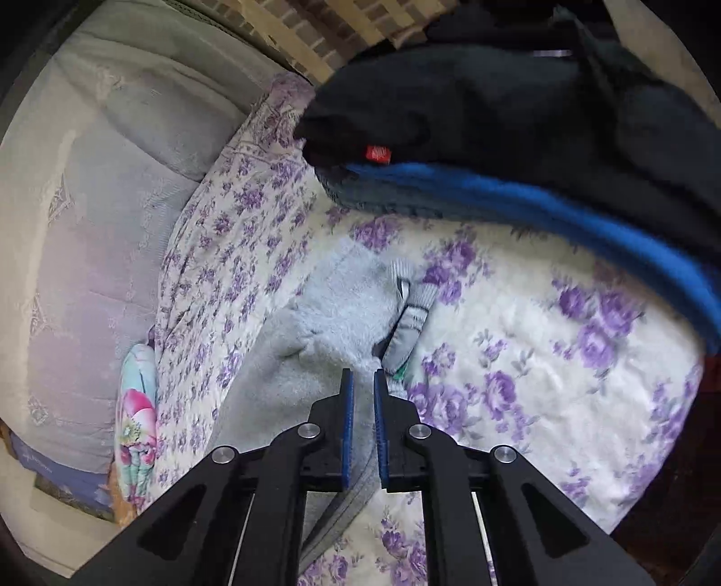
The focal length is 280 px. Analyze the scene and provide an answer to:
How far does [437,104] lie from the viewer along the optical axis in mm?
155

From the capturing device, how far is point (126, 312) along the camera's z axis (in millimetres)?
691

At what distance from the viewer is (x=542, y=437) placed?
98 millimetres

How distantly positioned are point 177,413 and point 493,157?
674 mm

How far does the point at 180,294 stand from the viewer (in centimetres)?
67.0

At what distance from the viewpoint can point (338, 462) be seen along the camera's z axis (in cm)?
6.8

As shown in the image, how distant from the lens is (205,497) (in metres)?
0.048

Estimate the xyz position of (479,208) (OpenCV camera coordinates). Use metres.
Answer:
(0.071, -0.060, 0.152)

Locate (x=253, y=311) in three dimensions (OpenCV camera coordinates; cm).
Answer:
(-15.7, 0.5, 37.8)

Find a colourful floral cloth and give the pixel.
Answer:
(135, 424)

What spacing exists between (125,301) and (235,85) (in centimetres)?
77.1

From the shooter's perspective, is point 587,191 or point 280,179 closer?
point 587,191

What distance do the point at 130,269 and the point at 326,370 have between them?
0.869 meters

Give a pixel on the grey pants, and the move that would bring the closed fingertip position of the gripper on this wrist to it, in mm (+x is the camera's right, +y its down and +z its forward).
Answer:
[325,316], offset (-24, -31, 43)

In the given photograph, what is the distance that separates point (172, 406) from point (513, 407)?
0.700 m

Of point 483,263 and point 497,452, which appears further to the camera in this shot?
point 483,263

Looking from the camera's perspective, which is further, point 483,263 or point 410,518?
point 483,263

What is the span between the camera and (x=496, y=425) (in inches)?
4.57

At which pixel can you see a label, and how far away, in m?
(378,155), 0.193 m

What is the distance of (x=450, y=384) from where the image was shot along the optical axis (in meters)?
0.141
